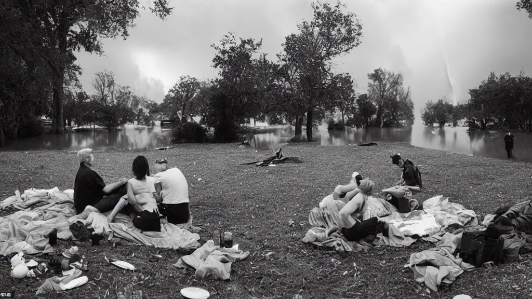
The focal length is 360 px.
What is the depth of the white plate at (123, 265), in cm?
530.9
